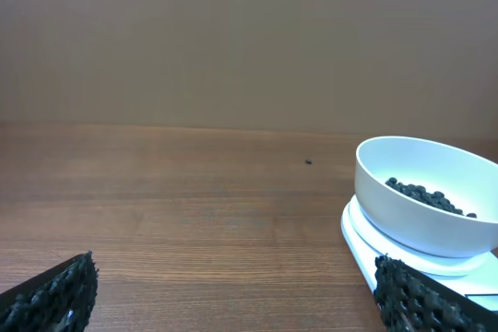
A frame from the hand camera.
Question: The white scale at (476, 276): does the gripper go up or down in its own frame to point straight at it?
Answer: Shift down.

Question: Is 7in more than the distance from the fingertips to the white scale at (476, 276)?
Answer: No.

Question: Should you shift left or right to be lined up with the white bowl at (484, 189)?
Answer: From what I can see, right.

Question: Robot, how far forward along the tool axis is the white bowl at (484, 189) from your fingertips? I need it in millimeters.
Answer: 221mm from the fingertips.

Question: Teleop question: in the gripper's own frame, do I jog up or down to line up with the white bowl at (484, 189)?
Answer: The gripper should go down.

